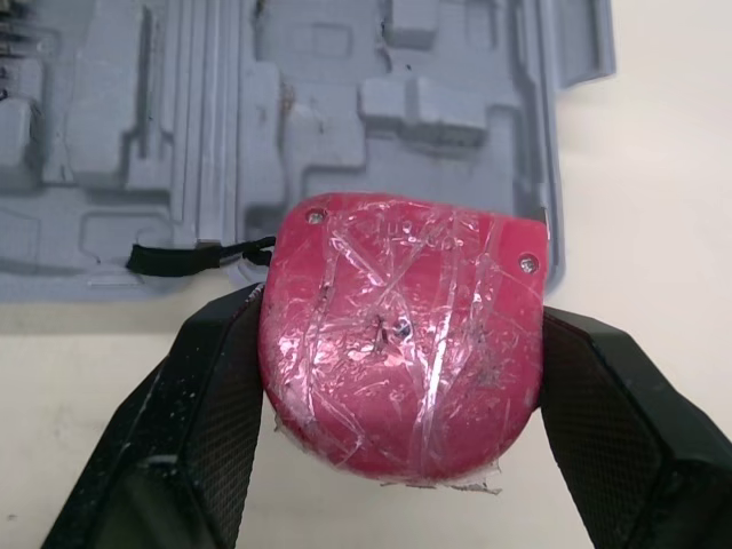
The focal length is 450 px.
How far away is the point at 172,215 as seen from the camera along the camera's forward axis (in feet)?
0.46

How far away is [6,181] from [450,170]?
147mm

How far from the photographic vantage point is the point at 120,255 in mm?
145

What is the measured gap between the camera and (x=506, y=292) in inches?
3.50

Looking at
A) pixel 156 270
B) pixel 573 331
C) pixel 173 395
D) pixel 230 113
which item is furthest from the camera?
pixel 230 113

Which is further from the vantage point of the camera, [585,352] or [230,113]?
[230,113]

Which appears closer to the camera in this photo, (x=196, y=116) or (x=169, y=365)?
(x=169, y=365)

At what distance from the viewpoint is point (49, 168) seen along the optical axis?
0.470 ft

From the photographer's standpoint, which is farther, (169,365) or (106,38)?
(106,38)

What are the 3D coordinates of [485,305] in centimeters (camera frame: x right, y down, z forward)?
(2.3, 0.5, 8.7)

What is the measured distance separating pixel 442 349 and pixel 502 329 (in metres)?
0.01

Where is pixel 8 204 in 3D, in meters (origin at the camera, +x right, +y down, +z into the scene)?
(-0.115, -0.024, 0.141)

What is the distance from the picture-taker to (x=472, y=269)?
89 millimetres

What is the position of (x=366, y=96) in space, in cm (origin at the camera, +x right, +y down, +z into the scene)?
(0.0, -6.6, 16.2)

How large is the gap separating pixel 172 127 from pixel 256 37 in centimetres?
4.6

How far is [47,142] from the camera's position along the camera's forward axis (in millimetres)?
144

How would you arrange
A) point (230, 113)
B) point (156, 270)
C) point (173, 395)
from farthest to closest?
point (230, 113)
point (156, 270)
point (173, 395)

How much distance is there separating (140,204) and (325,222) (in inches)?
3.42

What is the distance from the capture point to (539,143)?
0.556ft

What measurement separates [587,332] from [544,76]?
0.421 ft

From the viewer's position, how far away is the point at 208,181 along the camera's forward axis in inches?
5.66

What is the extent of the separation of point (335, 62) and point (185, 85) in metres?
0.06

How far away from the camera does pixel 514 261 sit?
0.09m
